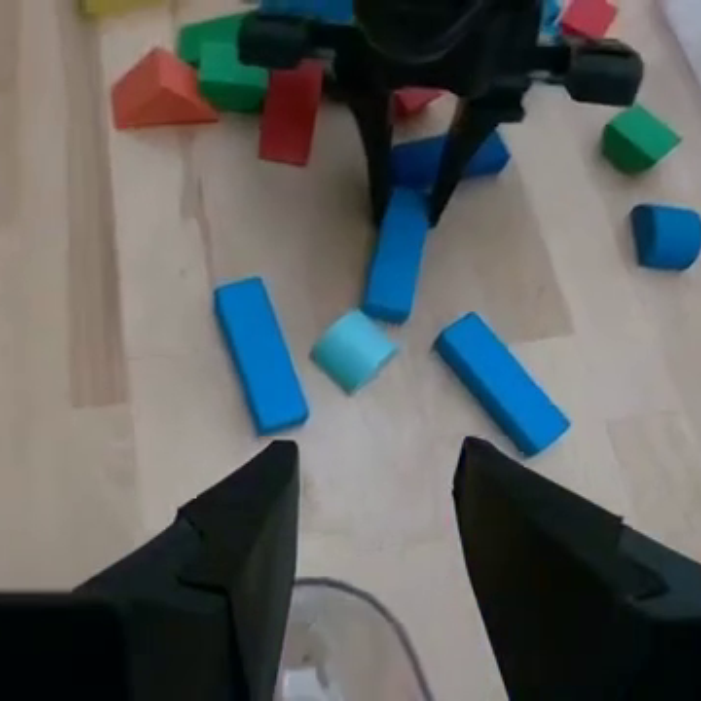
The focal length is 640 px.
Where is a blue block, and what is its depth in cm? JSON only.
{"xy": [522, 409], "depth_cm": 30.8}
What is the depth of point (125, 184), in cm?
34.3
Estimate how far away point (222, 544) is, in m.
0.068
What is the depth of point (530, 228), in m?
0.367
